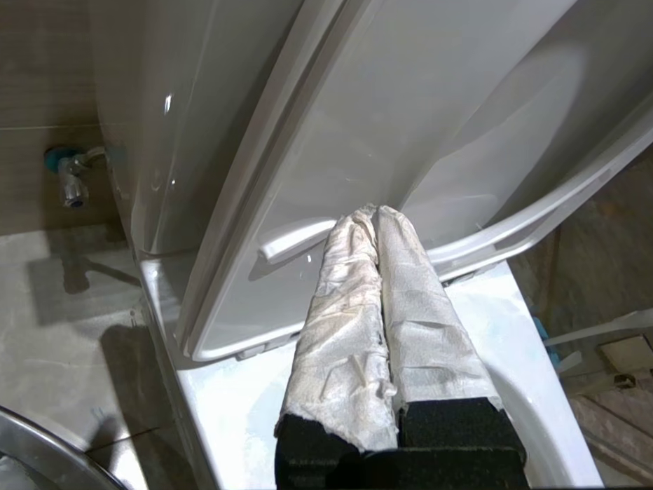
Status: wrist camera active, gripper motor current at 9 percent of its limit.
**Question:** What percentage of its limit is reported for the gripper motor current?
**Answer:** 9 percent

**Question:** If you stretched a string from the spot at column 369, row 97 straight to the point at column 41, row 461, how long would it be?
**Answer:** 0.439m

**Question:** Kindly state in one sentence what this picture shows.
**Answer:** The picture shows a robotic gripper with two pale, wrapped fingers positioned in front of a white toilet whose seat and lid are raised.

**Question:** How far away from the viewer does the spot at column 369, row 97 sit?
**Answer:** 0.169m

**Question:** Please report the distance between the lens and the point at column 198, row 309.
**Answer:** 0.281m

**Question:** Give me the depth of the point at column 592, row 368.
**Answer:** 0.790m

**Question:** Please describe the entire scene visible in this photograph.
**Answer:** The scene shows a white toilet in a bathroom, with its seat and lid raised. Two gripper fingers wrapped in a pale, wrinkled covering extend from black mounts at the bottom of the view. A metal valve is fixed to the tiled wall on the left, and the floor is visible on both sides of the toilet.

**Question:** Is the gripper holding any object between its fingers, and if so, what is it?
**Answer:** The gripper does not appear to be holding any object, as its two wrapped fingers are closed together.

